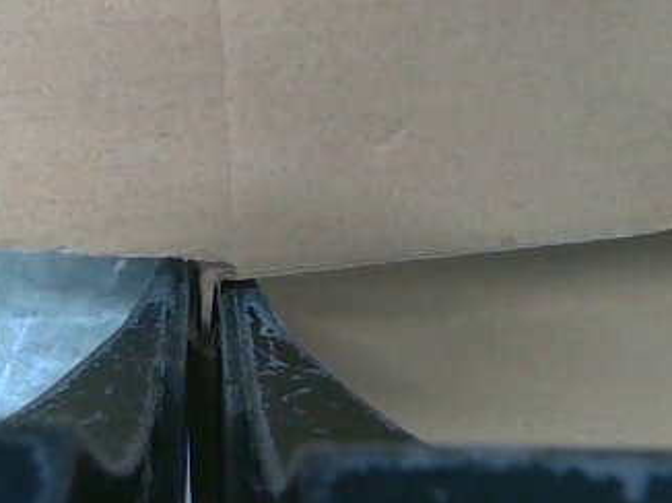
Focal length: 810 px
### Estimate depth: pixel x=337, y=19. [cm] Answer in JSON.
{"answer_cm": 13.0}

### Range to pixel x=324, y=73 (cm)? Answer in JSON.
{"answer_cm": 13.3}

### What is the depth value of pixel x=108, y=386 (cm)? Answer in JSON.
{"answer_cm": 9.0}

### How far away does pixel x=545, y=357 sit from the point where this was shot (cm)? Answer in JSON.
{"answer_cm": 17.4}

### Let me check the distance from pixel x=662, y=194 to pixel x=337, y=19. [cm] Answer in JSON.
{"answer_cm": 6.9}

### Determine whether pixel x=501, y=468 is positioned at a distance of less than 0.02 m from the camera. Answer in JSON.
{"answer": false}

